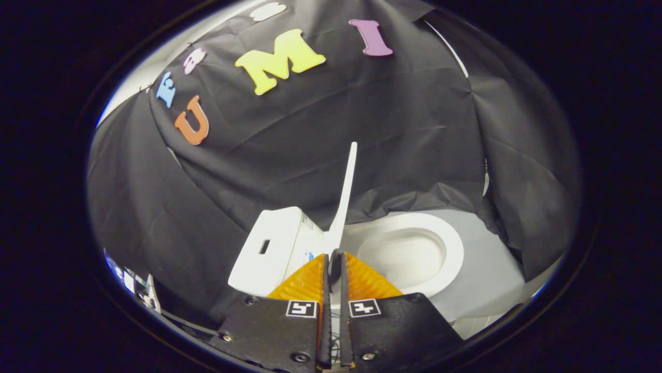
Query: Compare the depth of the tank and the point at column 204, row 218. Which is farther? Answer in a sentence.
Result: Between the point at column 204, row 218 and the tank, the one that lies farther from the camera is the point at column 204, row 218.
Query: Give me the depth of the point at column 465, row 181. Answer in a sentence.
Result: The estimated depth of the point at column 465, row 181 from the camera is 82.3 centimeters.
